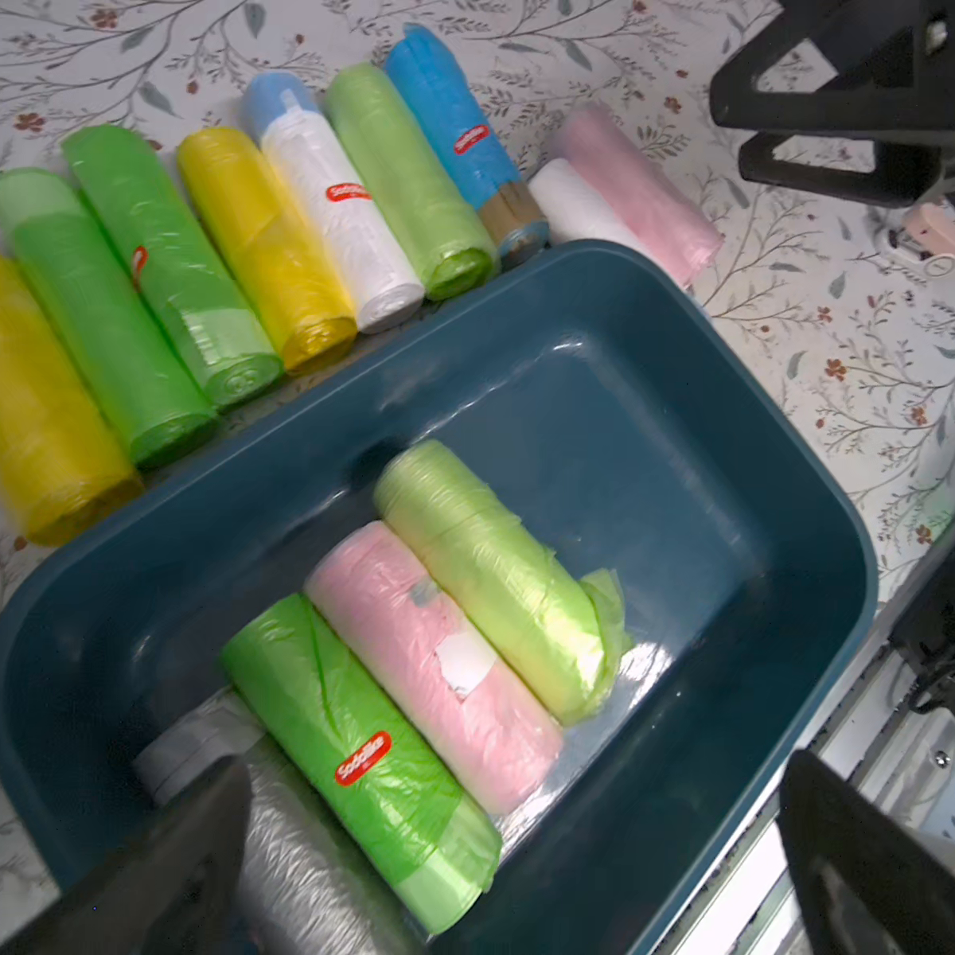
**Question:** If y coordinates were measured upward from the bottom edge of the photo, which of the pink roll @ column 403, row 625 or the bright green roll @ column 434, row 224 would have the smaller y?
A. the bright green roll
B. the pink roll
**Answer:** B

**Question:** A caption banner slides in from one edge of the photo. From which edge, top or bottom, must it come to cover the pink roll @ column 403, row 625 before the bright green roll @ column 434, row 224?
A. bottom
B. top
**Answer:** A

